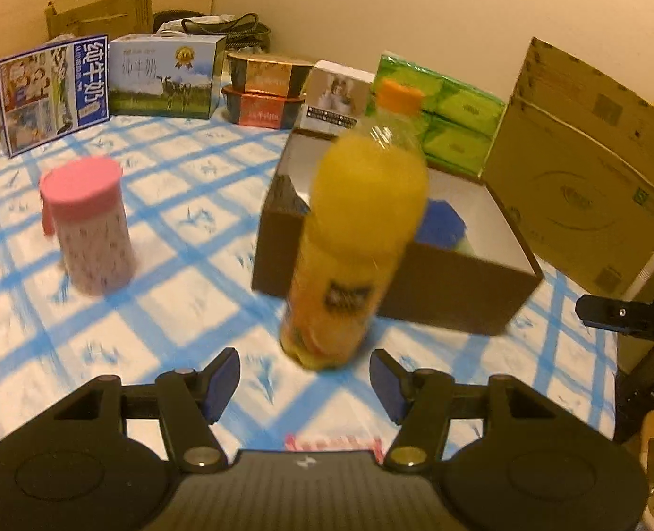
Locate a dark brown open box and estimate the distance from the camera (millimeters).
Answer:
(457, 292), 386 millimeters

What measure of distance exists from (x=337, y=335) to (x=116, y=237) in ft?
0.814

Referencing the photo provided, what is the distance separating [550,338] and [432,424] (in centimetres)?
52.4

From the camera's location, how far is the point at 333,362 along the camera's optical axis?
0.345m

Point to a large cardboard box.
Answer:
(590,174)

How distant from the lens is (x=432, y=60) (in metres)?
1.054

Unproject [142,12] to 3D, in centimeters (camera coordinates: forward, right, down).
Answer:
(98.5, -71.3, -101.6)

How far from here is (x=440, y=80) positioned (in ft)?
1.926

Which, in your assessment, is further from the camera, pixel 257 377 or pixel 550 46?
pixel 550 46

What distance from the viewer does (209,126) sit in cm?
74.2

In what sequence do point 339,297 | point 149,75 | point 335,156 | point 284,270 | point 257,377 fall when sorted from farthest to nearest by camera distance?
point 149,75
point 284,270
point 257,377
point 339,297
point 335,156

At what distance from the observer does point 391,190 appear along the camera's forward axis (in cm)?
23.2

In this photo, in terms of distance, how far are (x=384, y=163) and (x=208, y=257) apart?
284mm

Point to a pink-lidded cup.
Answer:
[89, 226]

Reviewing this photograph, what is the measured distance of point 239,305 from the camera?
0.387 m

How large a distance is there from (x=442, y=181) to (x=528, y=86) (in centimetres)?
26.6

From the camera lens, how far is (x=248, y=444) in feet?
0.897

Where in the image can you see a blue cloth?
[443,221]

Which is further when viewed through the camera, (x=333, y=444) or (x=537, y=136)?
(x=537, y=136)

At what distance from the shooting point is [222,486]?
4.9cm

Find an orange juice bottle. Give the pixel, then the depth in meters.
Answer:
(353,235), 0.247 meters

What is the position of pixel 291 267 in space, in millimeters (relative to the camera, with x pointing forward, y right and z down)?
(373, -38, 2)
